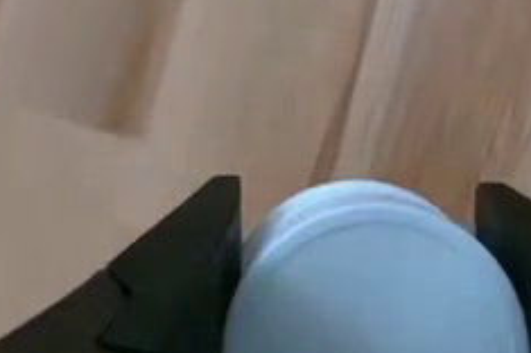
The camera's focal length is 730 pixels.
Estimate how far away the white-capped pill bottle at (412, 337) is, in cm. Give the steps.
Physical span ≈ 3.5 cm
Edge pixels: (224, 337), (527, 337)
Span in the image = 527 - 224 = 303 px
Depth = focal length · physical span / span in the image = 730 · 3.5 / 303 = 8.4 cm
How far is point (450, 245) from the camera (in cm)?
8.4
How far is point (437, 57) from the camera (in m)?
0.183
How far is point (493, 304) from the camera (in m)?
0.083
